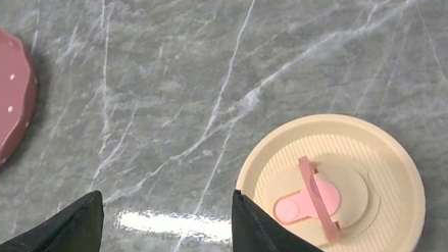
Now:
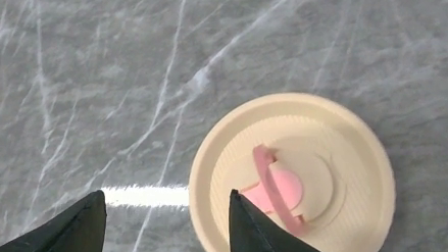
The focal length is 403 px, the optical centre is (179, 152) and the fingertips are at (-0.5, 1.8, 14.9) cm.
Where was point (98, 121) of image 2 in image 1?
[154, 129]
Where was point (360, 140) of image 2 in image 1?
[396, 160]
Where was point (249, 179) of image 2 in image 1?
[290, 187]
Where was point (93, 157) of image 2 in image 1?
[146, 160]
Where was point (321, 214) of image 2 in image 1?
[356, 223]
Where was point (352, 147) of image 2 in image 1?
[388, 166]
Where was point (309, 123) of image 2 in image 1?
[350, 142]
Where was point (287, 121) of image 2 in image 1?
[329, 139]
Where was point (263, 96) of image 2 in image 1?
[308, 116]
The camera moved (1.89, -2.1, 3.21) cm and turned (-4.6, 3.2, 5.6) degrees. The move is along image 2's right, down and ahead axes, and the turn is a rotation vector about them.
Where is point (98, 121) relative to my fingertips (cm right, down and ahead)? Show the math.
In image 1: (154, 129)
Lens distortion: small
Corrected for the turn = (154, 129) rotated by (4.6, -3.2, -5.6) degrees = (127, 100)
Shift in x = 127 − 98 = 29 px
Pixels from centre = 127 − 179 = -52 px
Depth = (focal length × move right − pixels from centre × move ahead) / shift = (403 × 1.89 − (-52) × 3.21) / 29 = (761.67 − (-166.92)) / 29 = 928.59 / 29 = 32.0 cm
Right of the camera = (x − centre x) × depth / focal length = (98 − 179) × 32.0 / 403 = -6.4 cm
Down from the camera = (y − centre y) × depth / focal length = (121 − 152) × 32.0 / 403 = -2.5 cm
Offset = (right, down, depth) − fingertips = (-6.4, -2.5, 32.0) − (-0.5, 1.8, 14.9) = (-5.9, -4.3, 17.1) cm
Between the fingers? no
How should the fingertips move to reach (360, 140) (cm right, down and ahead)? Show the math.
In image 1: (396, 160)
Lens distortion: small
Corrected for the turn = (396, 160) rotated by (4.6, -3.2, -5.6) degrees = (367, 108)
Shift in y = 108 − 140 = -32 px
Pixels from centre = 108 − 152 = -44 px
Depth = (focal length × move down − pixels from centre × move ahead) / shift = (403 × (-2.1) − (-44) × 3.21) / (-32) = (-846.3 − (-141.24)) / (-32) = -705.06 / (-32) = 22.0 cm
Right of the camera = (x − centre x) × depth / focal length = (360 − 179) × 22.0 / 403 = 9.9 cm
Down from the camera = (y − centre y) × depth / focal length = (140 − 152) × 22.0 / 403 = -0.7 cm
Offset = (right, down, depth) − fingertips = (9.9, -0.7, 22.0) − (-0.5, 1.8, 14.9) = (10.4, -2.5, 7.1) cm
Between the fingers? no
